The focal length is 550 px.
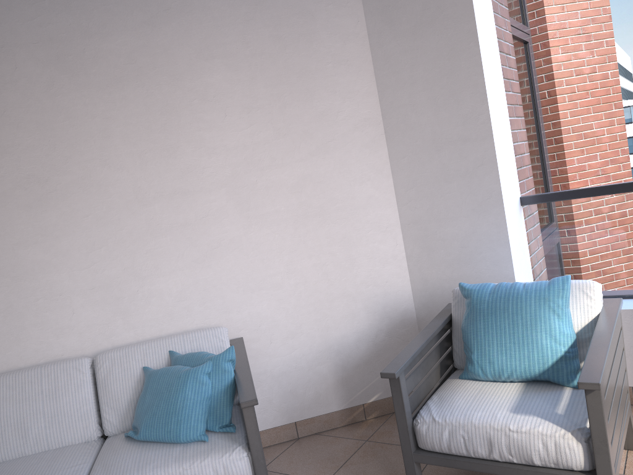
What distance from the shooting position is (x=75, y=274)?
9.19ft

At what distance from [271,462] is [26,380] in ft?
4.17

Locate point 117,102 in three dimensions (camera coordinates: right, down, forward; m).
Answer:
(-1.01, -0.69, 2.79)

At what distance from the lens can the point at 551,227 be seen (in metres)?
3.00

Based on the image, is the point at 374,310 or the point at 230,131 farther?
the point at 374,310

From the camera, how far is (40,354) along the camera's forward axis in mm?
2796

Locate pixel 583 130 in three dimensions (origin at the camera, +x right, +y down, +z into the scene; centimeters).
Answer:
(246, -99, 505)

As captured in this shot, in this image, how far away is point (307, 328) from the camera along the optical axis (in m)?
3.05

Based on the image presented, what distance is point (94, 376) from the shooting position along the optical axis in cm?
272

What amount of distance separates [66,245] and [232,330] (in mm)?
954

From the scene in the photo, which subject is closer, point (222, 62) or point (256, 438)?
point (256, 438)

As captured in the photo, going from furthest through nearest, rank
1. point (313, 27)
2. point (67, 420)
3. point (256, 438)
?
point (313, 27)
point (67, 420)
point (256, 438)

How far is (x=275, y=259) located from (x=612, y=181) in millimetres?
3745

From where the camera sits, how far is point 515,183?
3007mm

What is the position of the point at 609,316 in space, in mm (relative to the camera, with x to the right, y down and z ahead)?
(1194, 321, 2231)

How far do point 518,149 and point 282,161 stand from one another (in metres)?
1.35

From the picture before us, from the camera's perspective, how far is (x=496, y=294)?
2384 mm

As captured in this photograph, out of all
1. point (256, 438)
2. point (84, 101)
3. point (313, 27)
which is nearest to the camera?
point (256, 438)

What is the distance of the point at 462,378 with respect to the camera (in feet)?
8.01

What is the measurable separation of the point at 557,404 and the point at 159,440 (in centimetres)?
161

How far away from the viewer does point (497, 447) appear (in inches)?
79.3

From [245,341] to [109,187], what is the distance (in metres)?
1.08
